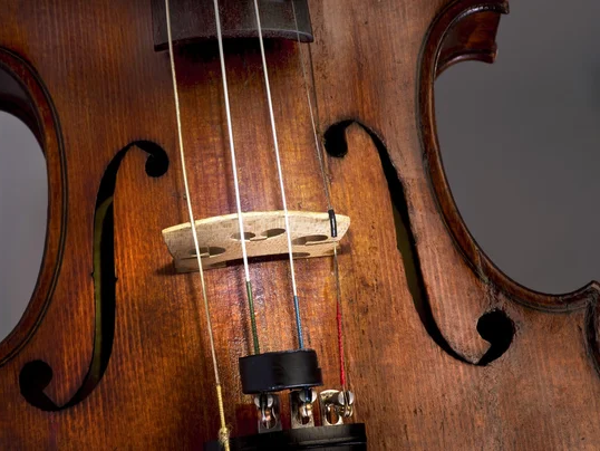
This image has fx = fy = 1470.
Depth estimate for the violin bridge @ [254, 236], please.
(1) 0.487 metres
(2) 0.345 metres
2

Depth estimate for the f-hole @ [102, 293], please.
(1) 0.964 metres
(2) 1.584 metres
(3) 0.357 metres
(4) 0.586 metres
3

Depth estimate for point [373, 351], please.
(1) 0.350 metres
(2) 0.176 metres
1

